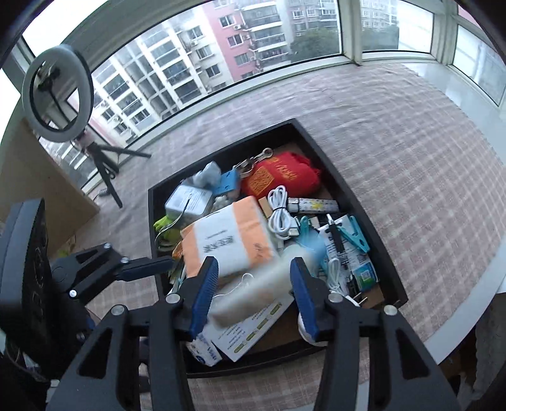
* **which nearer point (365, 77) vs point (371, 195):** point (371, 195)
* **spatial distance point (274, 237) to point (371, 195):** 19 cm
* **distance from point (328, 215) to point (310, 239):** 5 cm
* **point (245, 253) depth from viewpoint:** 21 cm
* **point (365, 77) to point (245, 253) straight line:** 62 cm
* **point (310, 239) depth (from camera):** 23 cm
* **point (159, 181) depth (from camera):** 43 cm
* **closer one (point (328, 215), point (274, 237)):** point (274, 237)
